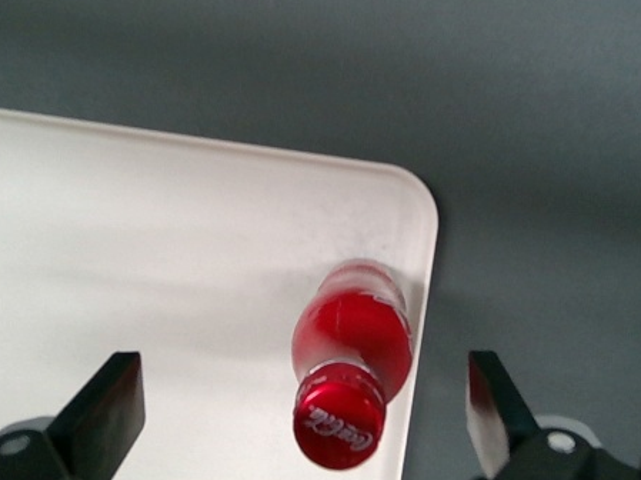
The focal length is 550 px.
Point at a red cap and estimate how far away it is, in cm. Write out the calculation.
Position in the image: (341, 400)
Endpoints: (339, 362), (339, 469)
Size in the image = 469 − 362 = 107 px
True size ≈ 3.4 cm
Depth = focal length × true size ÷ size in the image = 550 × 3.4 ÷ 107 = 17.5 cm
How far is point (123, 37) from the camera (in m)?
0.365
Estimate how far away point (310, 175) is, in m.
0.355
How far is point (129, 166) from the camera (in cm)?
36.0
